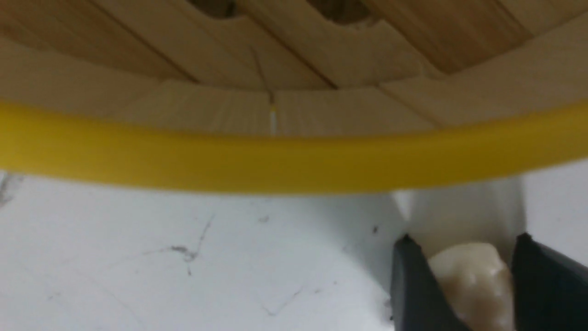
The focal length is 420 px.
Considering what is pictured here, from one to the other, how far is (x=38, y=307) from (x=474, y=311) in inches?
4.56

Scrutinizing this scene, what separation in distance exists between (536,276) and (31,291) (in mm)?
127

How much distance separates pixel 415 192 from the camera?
0.369ft

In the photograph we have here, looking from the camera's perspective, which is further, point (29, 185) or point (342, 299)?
point (342, 299)

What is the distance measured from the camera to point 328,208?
0.366 feet

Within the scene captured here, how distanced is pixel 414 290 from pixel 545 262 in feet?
0.106

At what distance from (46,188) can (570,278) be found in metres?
0.122

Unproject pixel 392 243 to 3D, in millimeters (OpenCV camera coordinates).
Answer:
(25, 20, 117)

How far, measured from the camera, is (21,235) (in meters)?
0.106

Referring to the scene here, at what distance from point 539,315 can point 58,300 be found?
0.121 metres

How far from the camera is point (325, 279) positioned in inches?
4.71

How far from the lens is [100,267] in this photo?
11.1cm

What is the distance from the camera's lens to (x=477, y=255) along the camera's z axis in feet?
0.357

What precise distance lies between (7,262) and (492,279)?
0.410 ft

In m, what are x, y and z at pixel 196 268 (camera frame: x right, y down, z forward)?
(-0.029, 0.026, 0.114)

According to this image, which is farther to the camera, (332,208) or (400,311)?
(332,208)

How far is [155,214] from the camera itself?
107 millimetres

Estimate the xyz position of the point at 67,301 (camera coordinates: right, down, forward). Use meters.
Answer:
(-0.064, 0.035, 0.114)

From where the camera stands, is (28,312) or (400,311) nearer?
(400,311)

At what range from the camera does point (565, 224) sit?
12.1 cm

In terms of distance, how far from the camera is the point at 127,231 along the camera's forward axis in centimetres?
10.8
